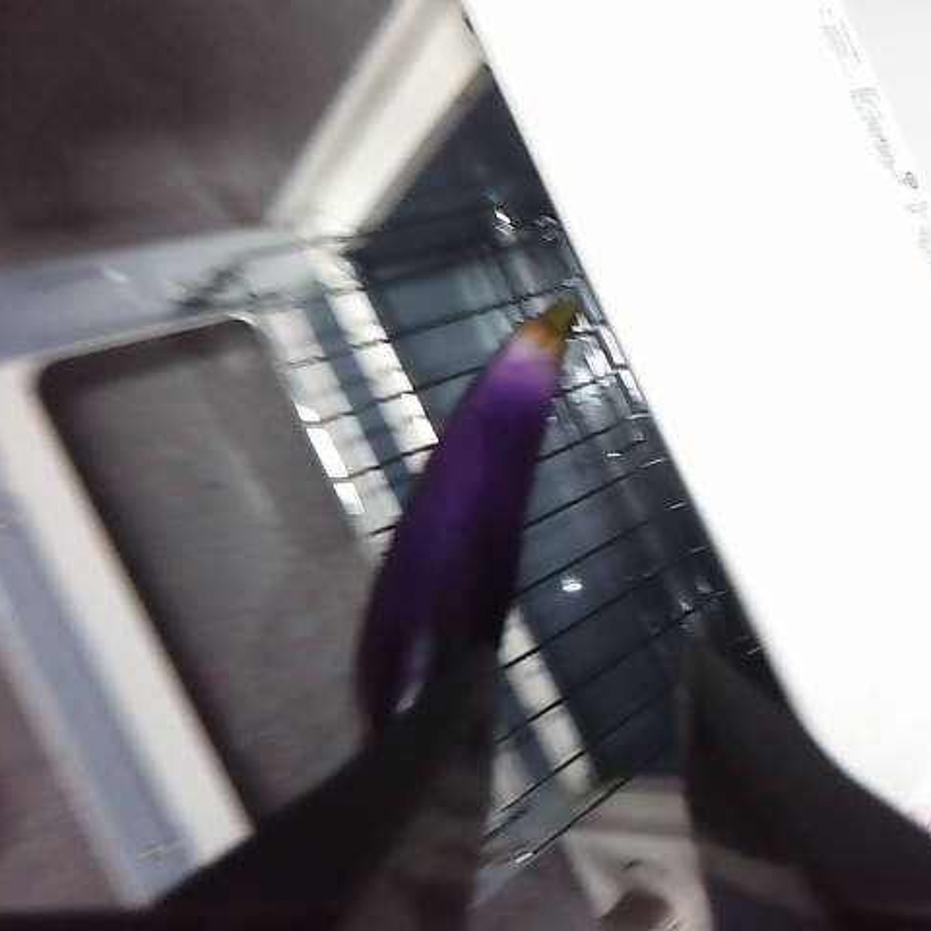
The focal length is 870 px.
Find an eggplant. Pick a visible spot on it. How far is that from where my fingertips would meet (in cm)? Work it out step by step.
Where the fingertips would meet: pixel (592, 673), depth ≈ 12.3 cm
Eggplant: pixel (443, 592), depth ≈ 28.9 cm
Ahead = object depth - fingertip depth = 28.9 - 12.3 = 16.6 cm
Right of the fingertips ≈ -4.8 cm
Down from the fingertips ≈ 1.3 cm
Total distance = √(ahead² + right² + down²) = √(16.6² + (-4.8)² + 1.3²) = 17.3 cm
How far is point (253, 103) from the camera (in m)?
0.42
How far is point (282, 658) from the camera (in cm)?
36.7
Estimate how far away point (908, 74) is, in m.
0.61
